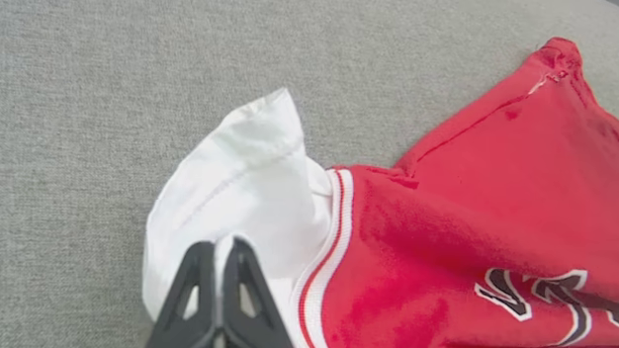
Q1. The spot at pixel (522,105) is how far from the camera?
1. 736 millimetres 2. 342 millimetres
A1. 2.

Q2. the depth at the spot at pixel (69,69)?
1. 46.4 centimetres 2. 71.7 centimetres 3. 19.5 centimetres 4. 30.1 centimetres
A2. 3.

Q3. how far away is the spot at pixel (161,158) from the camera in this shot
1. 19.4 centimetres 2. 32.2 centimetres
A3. 1.

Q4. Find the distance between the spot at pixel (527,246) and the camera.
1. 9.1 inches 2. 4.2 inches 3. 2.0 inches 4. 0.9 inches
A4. 1.

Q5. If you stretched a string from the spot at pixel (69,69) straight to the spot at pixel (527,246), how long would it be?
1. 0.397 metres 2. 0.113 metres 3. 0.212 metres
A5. 3.

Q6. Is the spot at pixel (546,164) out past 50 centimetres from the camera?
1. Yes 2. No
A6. 2.

